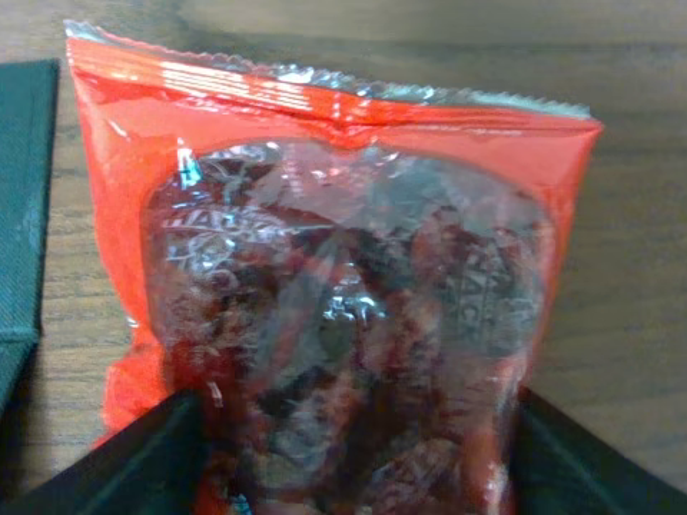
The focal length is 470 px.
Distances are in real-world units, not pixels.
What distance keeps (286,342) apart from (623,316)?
0.275 feet

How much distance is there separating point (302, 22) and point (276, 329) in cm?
9.3

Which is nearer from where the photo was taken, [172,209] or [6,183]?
[172,209]

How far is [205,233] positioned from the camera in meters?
0.084

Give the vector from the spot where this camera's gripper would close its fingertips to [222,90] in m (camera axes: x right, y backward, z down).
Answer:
(-0.025, -0.001, -0.069)

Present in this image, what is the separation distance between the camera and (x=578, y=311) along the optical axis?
0.113 metres

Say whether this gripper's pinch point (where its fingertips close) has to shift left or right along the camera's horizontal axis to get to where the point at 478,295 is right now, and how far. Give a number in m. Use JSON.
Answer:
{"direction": "right", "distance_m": 0.025}

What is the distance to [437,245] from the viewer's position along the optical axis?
84mm

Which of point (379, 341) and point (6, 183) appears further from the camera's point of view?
point (6, 183)

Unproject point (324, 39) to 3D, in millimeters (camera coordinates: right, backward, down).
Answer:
(-5, -129, -61)

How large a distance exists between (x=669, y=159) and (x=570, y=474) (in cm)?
9.3

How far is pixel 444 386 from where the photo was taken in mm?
83

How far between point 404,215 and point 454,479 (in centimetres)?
4.8

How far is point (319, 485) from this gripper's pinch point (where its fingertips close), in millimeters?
16

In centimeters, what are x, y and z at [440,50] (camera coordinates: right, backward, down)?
(2.6, -12.6, -5.7)

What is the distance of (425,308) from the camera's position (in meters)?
0.082

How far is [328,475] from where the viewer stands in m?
0.081

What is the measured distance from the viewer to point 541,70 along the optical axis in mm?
123

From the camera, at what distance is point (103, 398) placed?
118mm

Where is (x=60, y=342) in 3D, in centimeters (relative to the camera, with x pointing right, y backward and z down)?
(-7.4, -12.1, 2.2)

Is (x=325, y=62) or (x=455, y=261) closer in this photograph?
(x=455, y=261)

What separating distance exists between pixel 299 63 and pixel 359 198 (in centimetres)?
6.3

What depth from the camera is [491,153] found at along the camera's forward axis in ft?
0.320

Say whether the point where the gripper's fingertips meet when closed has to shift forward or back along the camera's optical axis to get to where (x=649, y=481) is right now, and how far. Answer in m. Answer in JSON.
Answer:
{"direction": "back", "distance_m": 0.035}

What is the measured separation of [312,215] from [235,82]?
36mm
